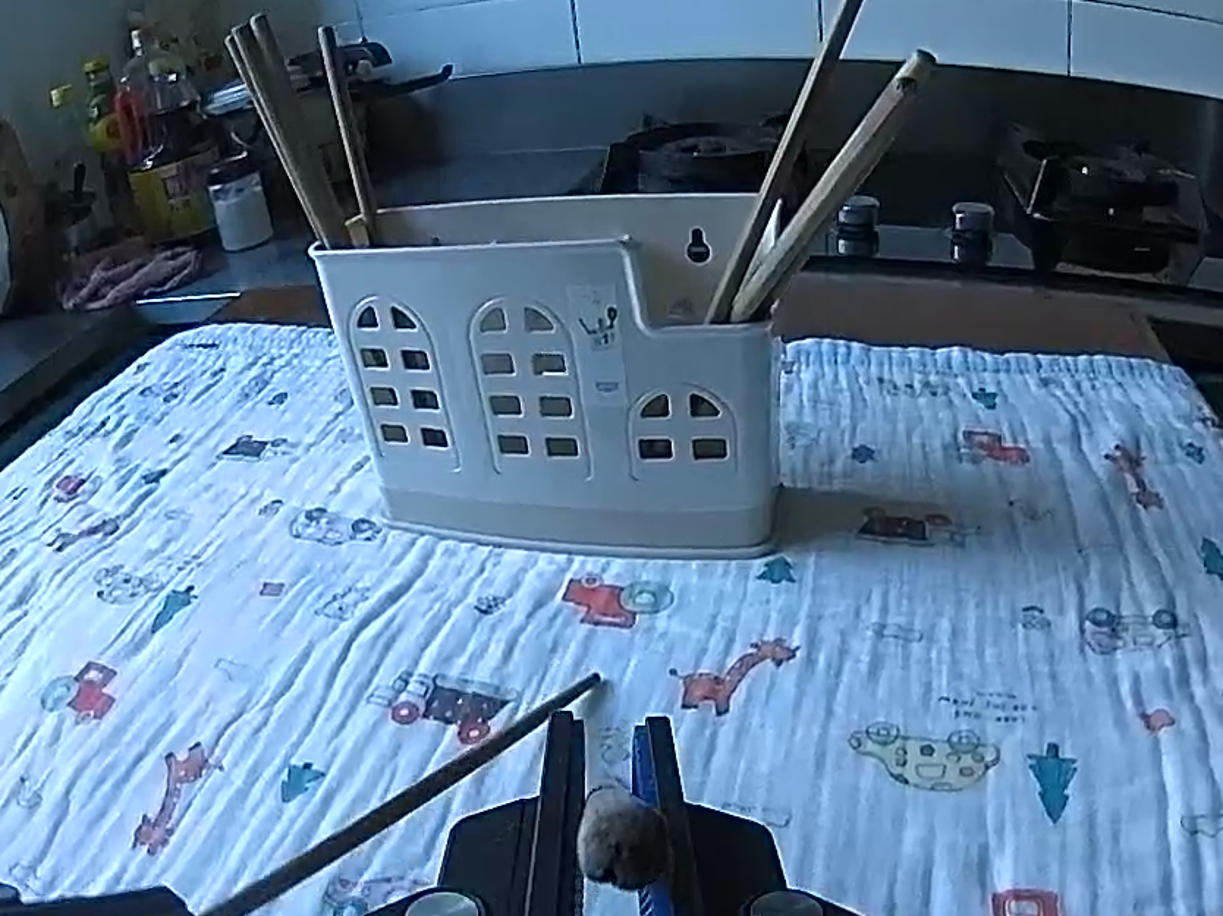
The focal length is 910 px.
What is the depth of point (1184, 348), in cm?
60.7
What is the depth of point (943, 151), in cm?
102.6
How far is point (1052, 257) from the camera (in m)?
0.747
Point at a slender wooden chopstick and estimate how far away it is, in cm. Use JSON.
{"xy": [879, 125], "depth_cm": 23.8}
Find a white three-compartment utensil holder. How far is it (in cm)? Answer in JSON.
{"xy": [544, 389], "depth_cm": 36.1}
